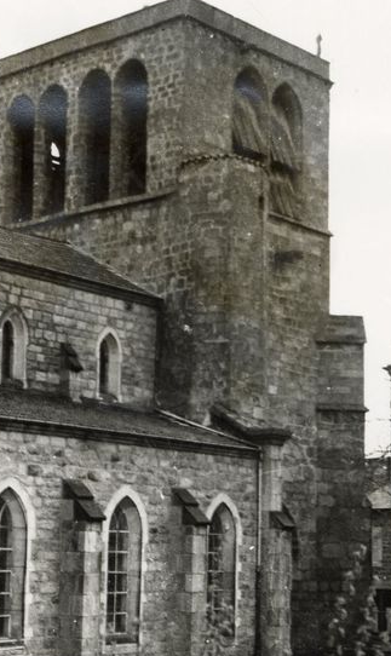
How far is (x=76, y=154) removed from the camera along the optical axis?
31.0 m

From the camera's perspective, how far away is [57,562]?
64.6 feet

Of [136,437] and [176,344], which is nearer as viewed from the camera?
[136,437]

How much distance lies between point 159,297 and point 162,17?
23.8 feet

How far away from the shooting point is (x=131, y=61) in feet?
99.1

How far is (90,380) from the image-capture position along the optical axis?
1021 inches

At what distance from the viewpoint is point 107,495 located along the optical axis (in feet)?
68.3

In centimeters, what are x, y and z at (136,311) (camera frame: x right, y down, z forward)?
(-142, -39, 2755)

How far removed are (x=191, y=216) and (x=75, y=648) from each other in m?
12.0

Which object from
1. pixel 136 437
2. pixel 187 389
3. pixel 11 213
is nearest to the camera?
pixel 136 437

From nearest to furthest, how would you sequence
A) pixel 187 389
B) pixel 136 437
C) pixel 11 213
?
1. pixel 136 437
2. pixel 187 389
3. pixel 11 213

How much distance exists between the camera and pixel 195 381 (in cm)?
2682

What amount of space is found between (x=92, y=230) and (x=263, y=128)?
5.33 m

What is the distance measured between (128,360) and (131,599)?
733 cm

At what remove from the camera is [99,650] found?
1998 cm

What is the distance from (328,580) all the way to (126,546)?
8.43 metres

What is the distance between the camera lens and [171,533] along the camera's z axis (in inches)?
865

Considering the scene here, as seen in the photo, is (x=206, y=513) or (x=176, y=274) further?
(x=176, y=274)

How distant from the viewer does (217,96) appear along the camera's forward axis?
29.4 meters

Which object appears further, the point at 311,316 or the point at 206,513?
the point at 311,316

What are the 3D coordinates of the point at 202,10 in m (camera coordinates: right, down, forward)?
(0.18, -8.04, 29.24)

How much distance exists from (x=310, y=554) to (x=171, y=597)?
718 cm

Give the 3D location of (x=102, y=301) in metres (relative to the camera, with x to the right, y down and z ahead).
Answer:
(-2.16, -0.60, 26.71)
